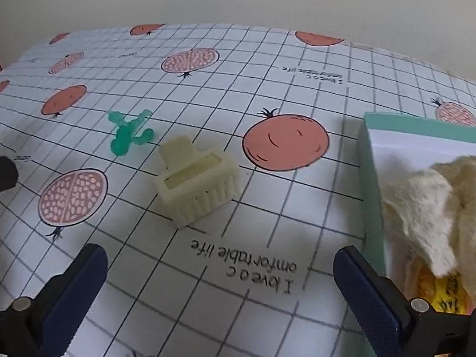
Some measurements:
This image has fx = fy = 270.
The cream block at 198,182 is approximately two inches in width.
From the cream block at 198,182 to the tray at 373,182 it is four inches.
